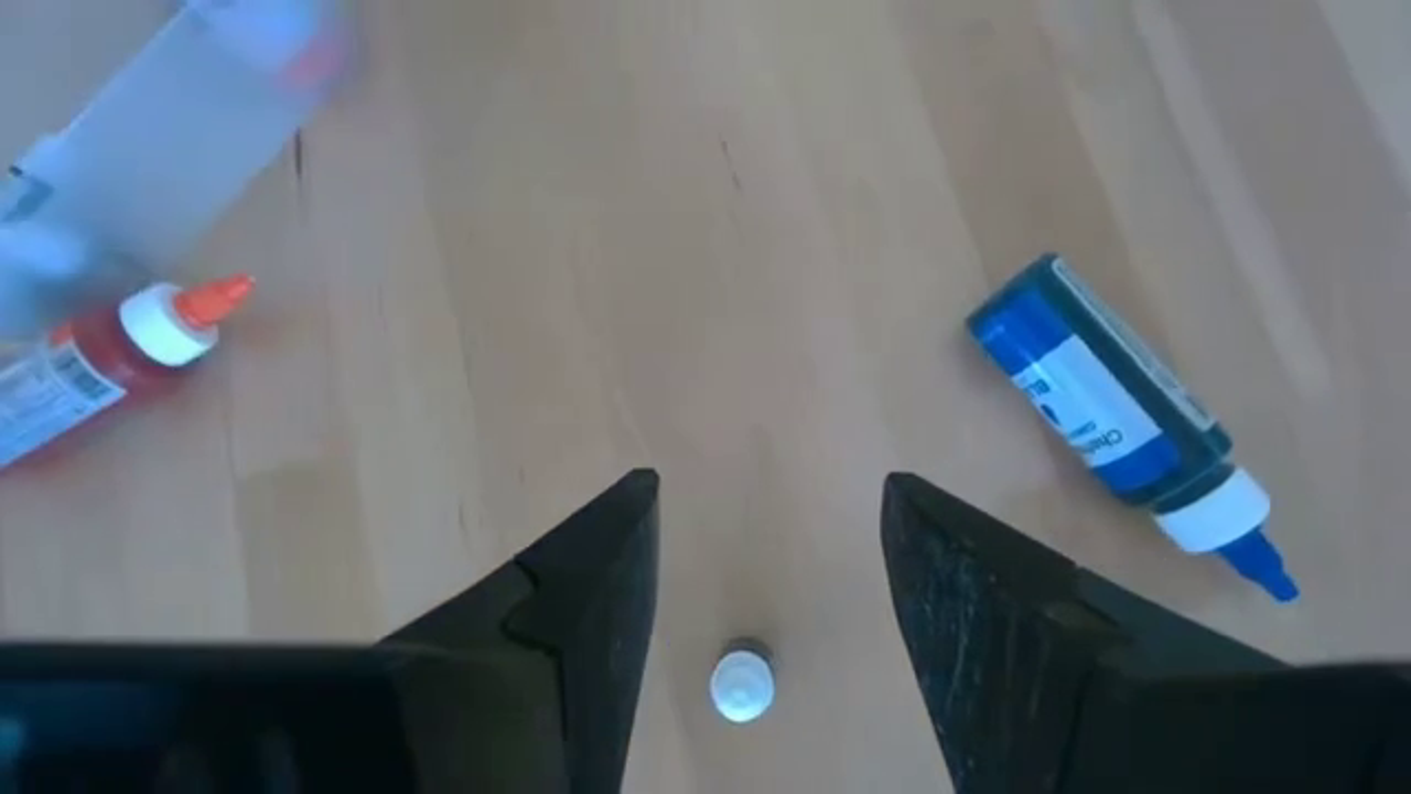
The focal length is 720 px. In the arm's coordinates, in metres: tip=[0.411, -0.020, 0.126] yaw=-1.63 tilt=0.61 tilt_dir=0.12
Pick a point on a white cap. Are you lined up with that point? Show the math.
White cap: pixel (741, 680)
Where the gripper would land, going straight down: (783, 550)
Error right in the image ≈ -0.012 m
Error up in the image ≈ -0.037 m
Image right, in the arm's axes = (cos(yaw), sin(yaw)) = (cos(-1.63), sin(-1.63)) = (-0.059, -0.998)
Image up, in the arm's axes = (-sin(yaw), cos(yaw)) = (0.998, -0.059)
Move = error right × image right + error up × image up = -0.012 × (-0.059, -0.998) + (-0.037) × (0.998, -0.059) = (-0.036, 0.014) m
Target = tip + move = (0.411, -0.020) + (-0.036, 0.014) = (0.375, -0.006) m
Length of the move = √((-0.036)² + 0.014²) = 0.039 m
Lined up (within 0.02 m)? 0.039 ≥ 0.02, so no
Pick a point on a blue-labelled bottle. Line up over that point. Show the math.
Blue-labelled bottle: pixel (1114, 404)
Where the gripper would land, going straight down: (783, 550)
Error right in the image ≈ 0.096 m
Error up in the image ≈ 0.039 m
Image right, in the arm's axes = (cos(yaw), sin(yaw)) = (cos(-1.63), sin(-1.63)) = (-0.059, -0.998)
Image up, in the arm's axes = (-sin(yaw), cos(yaw)) = (0.998, -0.059)
Move = error right × image right + error up × image up = 0.096 × (-0.059, -0.998) + 0.039 × (0.998, -0.059) = (0.033, -0.098) m
Target = tip + move = (0.411, -0.020) + (0.033, -0.098) = (0.444, -0.118) m
Length of the move = √(0.033² + (-0.098)²) = 0.103 m
Already lined up (within 0.02 m)? 0.103 ≥ 0.02, so no
